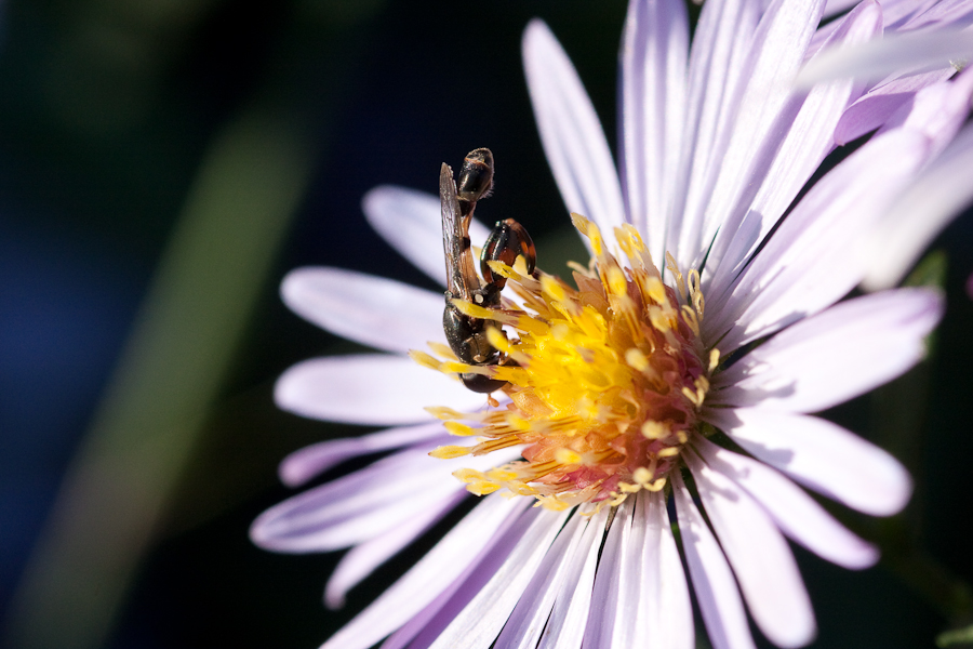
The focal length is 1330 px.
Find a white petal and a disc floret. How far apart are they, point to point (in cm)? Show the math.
White petal: at (835, 354), depth ≈ 3.9 cm
Disc floret: at (588, 379), depth ≈ 4.7 cm
Difference in the image plane ≈ 0.7 cm
Depth difference = 4.7 - 3.9 = 0.8 cm
Total distance = √(difference in the image plane² + depth difference²) = √(0.7² + 0.8²) = 1.1 cm
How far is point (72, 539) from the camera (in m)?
0.065
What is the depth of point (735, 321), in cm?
4.5
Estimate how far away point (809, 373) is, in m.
0.040
